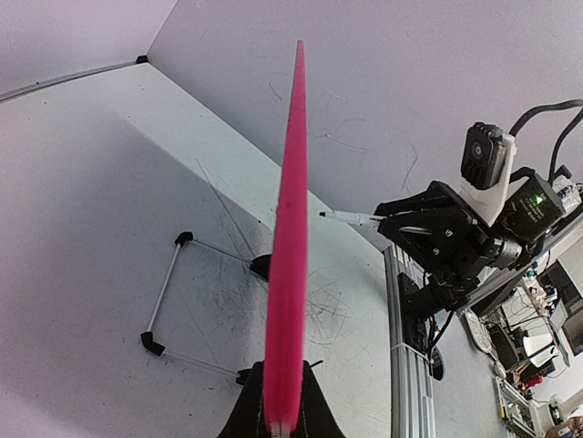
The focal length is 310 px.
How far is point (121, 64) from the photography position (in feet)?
1.82

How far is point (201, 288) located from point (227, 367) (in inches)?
3.64

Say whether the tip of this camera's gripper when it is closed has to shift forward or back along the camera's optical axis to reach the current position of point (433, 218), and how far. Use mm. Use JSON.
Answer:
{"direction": "forward", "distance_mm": 151}

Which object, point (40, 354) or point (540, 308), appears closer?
point (40, 354)

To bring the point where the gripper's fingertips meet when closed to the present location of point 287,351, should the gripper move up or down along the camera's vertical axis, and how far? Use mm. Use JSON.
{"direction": "up", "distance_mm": 27}

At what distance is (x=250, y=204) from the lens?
499 mm

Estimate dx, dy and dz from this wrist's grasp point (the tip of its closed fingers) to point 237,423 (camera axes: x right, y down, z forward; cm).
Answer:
(-1.1, -0.3, -3.3)

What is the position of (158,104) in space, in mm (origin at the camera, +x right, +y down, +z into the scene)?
(-228, -197, 509)

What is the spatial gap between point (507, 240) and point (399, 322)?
31.3cm

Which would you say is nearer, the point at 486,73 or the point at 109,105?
the point at 109,105

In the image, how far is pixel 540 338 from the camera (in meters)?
2.55

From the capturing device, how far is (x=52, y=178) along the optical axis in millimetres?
279

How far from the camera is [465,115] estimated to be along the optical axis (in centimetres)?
54.8

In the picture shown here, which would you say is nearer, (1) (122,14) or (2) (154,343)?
(2) (154,343)

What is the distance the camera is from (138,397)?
0.691 ft

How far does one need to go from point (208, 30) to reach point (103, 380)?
64.7cm

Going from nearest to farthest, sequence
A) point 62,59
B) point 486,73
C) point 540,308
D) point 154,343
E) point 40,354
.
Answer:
point 40,354 → point 154,343 → point 62,59 → point 486,73 → point 540,308

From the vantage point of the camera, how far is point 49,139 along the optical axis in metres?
0.30

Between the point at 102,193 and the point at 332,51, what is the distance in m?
0.49

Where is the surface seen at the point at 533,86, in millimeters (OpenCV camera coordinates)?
(535, -272, 476)

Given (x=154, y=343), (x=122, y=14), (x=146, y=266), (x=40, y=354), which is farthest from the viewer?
(x=122, y=14)

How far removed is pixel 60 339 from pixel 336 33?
2.086ft

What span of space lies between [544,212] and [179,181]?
0.45m

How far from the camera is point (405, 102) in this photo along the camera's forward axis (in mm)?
568

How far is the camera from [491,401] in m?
0.60

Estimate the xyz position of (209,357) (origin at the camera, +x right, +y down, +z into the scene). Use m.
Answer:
(-0.074, 0.144, 0.283)

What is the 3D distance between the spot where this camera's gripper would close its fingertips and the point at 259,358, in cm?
25.0
